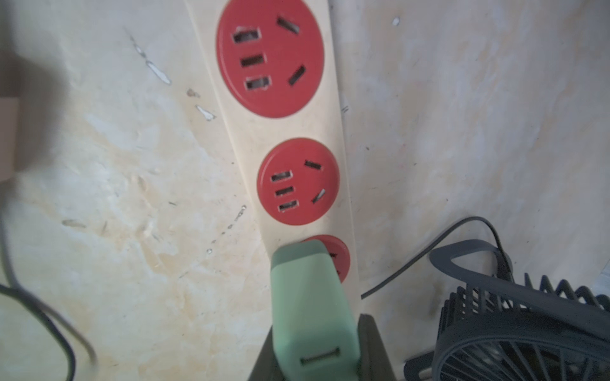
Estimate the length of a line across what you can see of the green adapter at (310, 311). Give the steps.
Physical size ≈ 2.5 cm
Edge pixels: (272, 314), (350, 309)
Size in the image = √((350 - 272)² + (314 - 309)²) = 78 px
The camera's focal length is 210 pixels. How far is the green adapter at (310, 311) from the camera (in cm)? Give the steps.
Depth = focal length × physical size / size in the image = 210 × 2.5 / 78 = 6.7 cm
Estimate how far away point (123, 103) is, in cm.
8.3
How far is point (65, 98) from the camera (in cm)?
7.8
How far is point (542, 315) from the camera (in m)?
0.116
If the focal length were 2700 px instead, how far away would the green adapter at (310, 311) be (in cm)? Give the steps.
Depth = focal length × physical size / size in the image = 2700 × 2.5 / 78 = 86.5 cm
